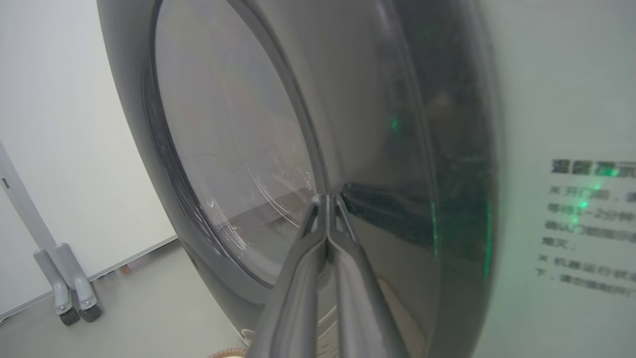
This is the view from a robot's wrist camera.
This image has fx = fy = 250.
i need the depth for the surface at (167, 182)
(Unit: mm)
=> 372
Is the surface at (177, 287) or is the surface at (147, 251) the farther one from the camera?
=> surface at (147, 251)
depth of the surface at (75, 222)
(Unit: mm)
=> 963
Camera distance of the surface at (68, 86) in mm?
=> 885
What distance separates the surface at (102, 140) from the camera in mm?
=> 977
